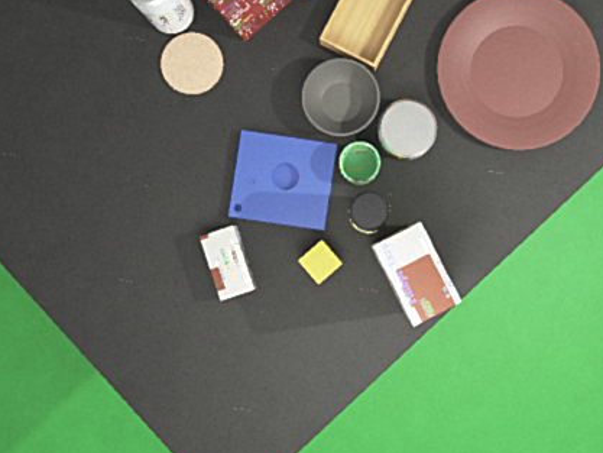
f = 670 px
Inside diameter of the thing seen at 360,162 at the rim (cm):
5 cm
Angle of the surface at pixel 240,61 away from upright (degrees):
90°
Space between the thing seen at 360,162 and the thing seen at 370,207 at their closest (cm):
2 cm
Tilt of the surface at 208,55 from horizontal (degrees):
0°
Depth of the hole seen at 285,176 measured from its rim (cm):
1 cm
